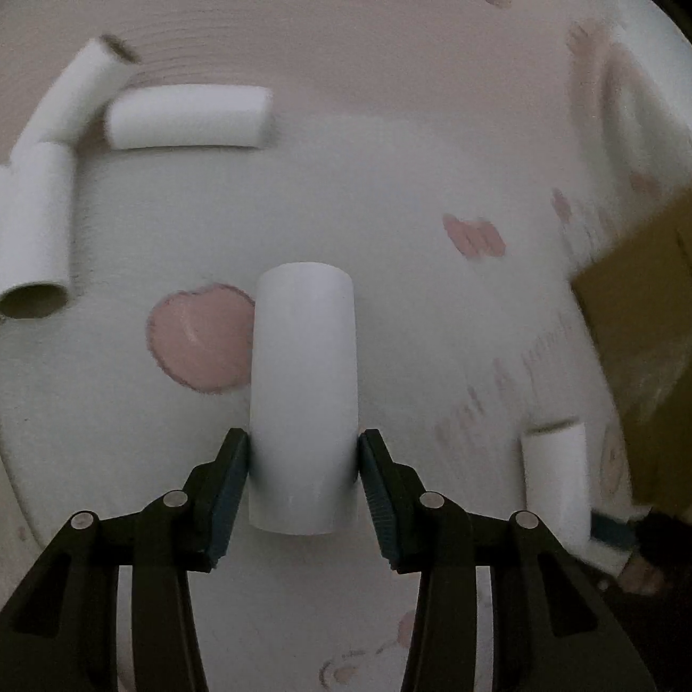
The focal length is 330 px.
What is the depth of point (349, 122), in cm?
22.9
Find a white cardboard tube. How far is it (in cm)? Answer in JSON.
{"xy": [553, 450], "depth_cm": 15.2}
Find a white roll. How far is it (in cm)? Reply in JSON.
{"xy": [304, 414], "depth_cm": 10.9}
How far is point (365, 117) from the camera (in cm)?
23.4
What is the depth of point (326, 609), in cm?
13.2
